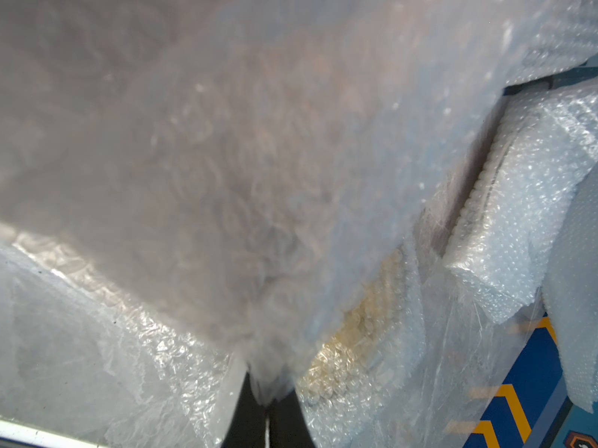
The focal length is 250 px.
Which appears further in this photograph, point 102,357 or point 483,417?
point 483,417

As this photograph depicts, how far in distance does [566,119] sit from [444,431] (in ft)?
1.410

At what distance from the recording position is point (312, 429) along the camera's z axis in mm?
229

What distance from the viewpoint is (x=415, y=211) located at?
24.6 centimetres

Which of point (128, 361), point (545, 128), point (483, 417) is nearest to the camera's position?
point (128, 361)

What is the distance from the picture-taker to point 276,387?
0.243 feet

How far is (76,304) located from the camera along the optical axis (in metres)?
0.115

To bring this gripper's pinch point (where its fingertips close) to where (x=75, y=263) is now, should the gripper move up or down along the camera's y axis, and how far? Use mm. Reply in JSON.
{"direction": "up", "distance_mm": 30}

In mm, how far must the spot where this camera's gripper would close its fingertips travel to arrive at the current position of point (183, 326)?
81

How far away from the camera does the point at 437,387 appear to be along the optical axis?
375 mm

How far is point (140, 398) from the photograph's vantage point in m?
0.145

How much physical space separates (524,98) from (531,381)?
55.0 cm

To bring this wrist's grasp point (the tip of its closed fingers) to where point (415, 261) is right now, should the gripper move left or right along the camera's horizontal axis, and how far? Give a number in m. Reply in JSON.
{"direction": "right", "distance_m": 0.124}

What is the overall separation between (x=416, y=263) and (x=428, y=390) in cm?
20.3

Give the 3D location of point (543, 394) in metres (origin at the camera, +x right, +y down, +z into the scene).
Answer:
(0.453, 0.299, 0.537)

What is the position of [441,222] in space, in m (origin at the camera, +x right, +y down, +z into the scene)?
(0.144, -0.002, 0.277)

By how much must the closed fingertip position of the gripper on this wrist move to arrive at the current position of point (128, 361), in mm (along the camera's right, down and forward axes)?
(-88, 26, 40)

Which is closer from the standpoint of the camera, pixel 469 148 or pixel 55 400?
pixel 55 400

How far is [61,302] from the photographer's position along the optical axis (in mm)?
111

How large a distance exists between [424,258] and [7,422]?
0.322 meters

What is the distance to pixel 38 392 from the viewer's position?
0.375 feet

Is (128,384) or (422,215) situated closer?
(128,384)

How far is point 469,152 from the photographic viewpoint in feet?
0.895

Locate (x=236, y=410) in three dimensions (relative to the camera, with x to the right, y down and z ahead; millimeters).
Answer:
(-17, 46, 66)

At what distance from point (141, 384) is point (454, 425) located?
19.83 inches

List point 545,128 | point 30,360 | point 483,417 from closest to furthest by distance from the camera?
point 30,360, point 545,128, point 483,417
